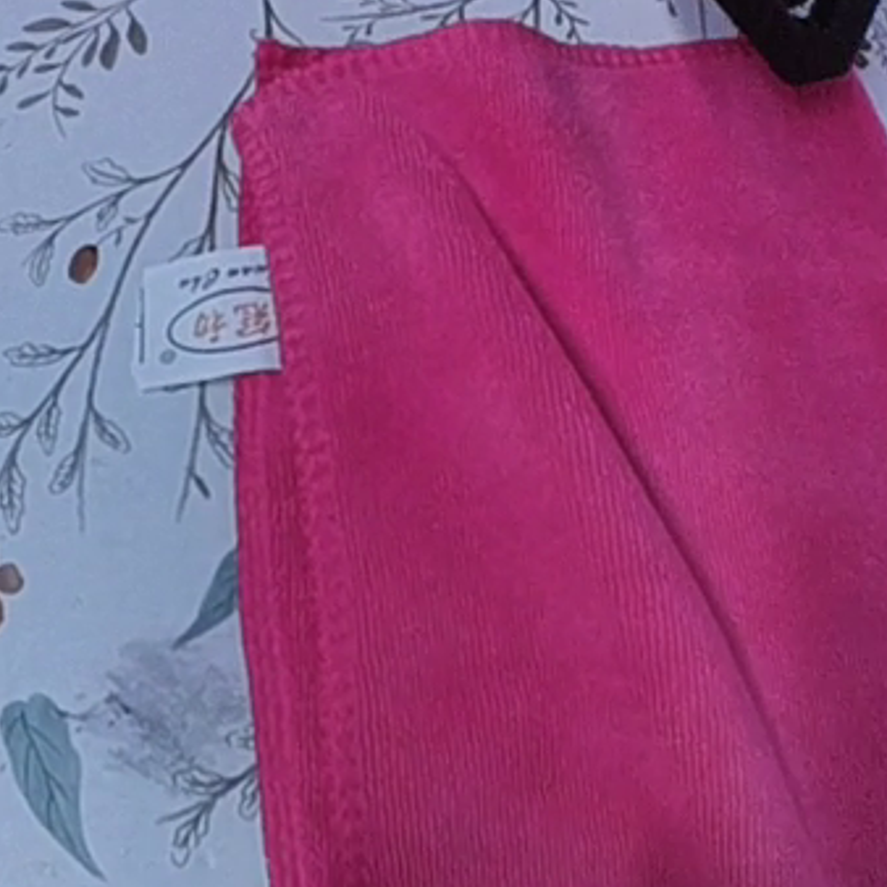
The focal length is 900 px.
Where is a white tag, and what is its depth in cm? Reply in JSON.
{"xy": [208, 308], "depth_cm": 15.4}
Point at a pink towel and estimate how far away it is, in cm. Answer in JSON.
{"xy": [633, 607], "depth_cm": 13.2}
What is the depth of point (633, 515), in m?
0.136
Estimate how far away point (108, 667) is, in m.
0.143
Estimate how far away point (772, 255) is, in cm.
15.2
